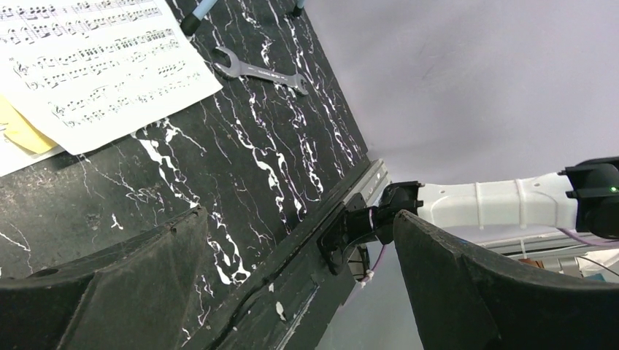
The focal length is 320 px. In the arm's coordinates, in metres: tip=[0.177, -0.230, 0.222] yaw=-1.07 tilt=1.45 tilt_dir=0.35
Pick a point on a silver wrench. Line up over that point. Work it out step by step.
Silver wrench: at (239, 68)
Where the gripper would land: (106, 272)
Gap right in the picture ≈ 0.093 m
Gap up in the picture ≈ 0.307 m
Picture right, in the arm's axes = (cos(yaw), sin(yaw)) = (cos(-1.07), sin(-1.07)) = (0.480, -0.877)
Picture up, in the arm's axes = (-sin(yaw), cos(yaw)) = (0.877, 0.480)
Move = gap right * picture right + gap up * picture up = 0.093 * (0.480, -0.877) + 0.307 * (0.877, 0.480) = (0.314, 0.066) m
New position = tip + move = (0.177, -0.230) + (0.314, 0.066) = (0.491, -0.164) m
Distance to move = sqrt(0.314^2 + 0.066^2) = 0.321 m
Lined up before the move (within 0.02 m)? 0.321 >= 0.02, so no
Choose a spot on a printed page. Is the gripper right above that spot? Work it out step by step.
Printed page: at (104, 69)
Where the gripper would land: (106, 272)
Gap right in the picture ≈ -0.058 m
Gap up in the picture ≈ 0.183 m
Picture right, in the arm's axes = (cos(yaw), sin(yaw)) = (cos(-1.07), sin(-1.07)) = (0.480, -0.877)
Picture up, in the arm's axes = (-sin(yaw), cos(yaw)) = (0.877, 0.480)
Move = gap right * picture right + gap up * picture up = -0.058 * (0.480, -0.877) + 0.183 * (0.877, 0.480) = (0.133, 0.139) m
New position = tip + move = (0.177, -0.230) + (0.133, 0.139) = (0.310, -0.091) m
Distance to move = sqrt(0.133^2 + 0.139^2) = 0.192 m
Lined up (within 0.02 m)? 0.192 >= 0.02, so no
